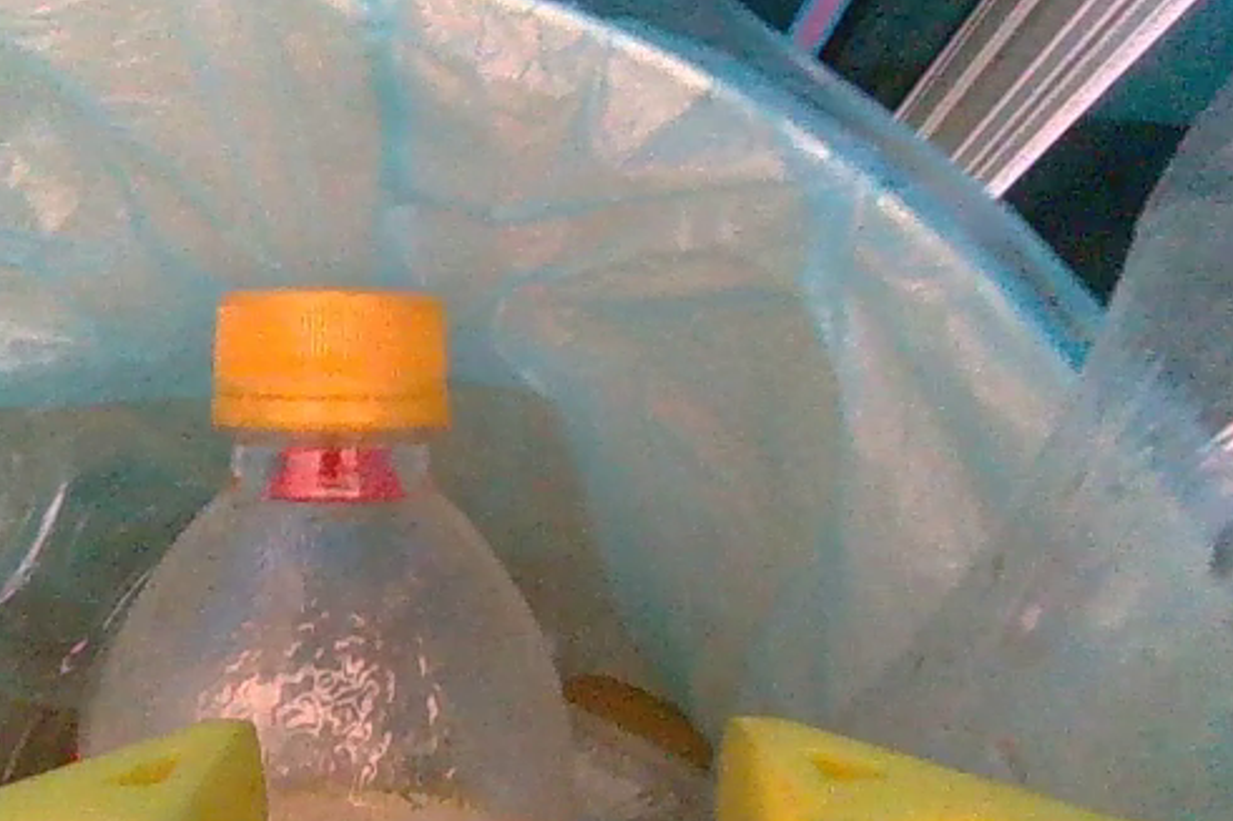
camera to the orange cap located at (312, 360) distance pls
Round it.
About 12 centimetres.
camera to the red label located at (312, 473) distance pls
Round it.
About 12 centimetres.
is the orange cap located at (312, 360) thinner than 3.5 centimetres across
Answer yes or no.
Yes.
